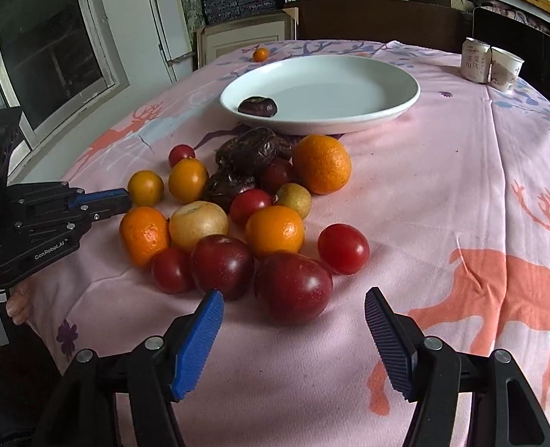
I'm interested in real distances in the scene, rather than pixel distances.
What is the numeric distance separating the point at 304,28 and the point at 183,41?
758 millimetres

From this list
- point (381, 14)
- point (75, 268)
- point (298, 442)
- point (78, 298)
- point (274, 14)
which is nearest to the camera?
point (298, 442)

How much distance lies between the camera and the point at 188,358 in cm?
7.4

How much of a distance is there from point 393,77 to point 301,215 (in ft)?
0.902

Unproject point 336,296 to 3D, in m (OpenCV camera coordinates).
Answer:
(0.035, 0.042, 0.140)

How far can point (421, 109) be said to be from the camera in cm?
27.3

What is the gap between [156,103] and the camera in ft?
1.444

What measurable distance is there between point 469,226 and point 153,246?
22.6 cm

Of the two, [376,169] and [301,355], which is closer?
[301,355]

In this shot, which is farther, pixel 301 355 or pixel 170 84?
pixel 170 84

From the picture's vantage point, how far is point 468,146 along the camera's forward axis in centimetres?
21.2

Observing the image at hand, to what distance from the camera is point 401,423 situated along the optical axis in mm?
82

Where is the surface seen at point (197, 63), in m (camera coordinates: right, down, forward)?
(-0.526, -1.044, 1.409)

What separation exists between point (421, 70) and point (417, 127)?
261mm

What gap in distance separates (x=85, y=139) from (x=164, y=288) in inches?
49.85

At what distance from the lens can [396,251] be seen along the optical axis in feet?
0.500

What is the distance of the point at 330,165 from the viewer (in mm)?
173

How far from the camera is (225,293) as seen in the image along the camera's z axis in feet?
0.457

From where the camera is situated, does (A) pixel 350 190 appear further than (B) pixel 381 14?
No

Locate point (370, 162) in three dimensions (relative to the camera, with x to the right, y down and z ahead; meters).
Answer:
(0.085, -0.055, 0.216)

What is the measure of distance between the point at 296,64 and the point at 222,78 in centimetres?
17.8

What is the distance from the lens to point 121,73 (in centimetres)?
103.6

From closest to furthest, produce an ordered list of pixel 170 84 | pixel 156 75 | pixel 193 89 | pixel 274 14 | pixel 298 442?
pixel 298 442, pixel 193 89, pixel 274 14, pixel 156 75, pixel 170 84
